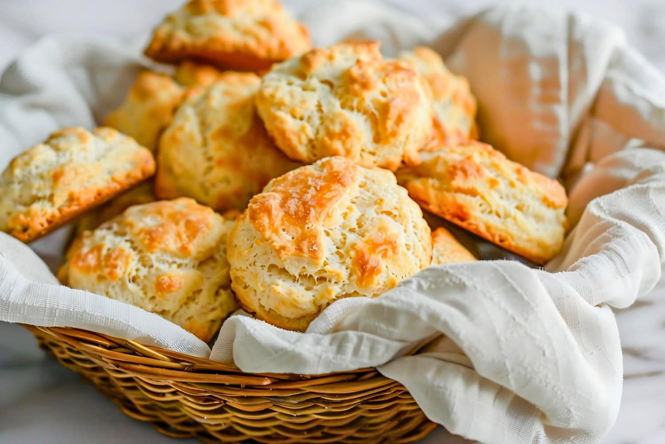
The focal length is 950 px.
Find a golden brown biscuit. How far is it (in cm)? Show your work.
Pixel: (324, 241)
Edge pixels: (232, 277), (417, 207)
Apparent size = √((417 - 232)² + (277 - 207)²) = 198 px
True size ≈ 6.7 cm
Depth = focal length × true size / apparent size = 950 × 6.7 / 198 = 32.1 cm
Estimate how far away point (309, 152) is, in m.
0.357
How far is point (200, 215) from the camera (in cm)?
35.4
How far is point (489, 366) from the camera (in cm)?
28.2
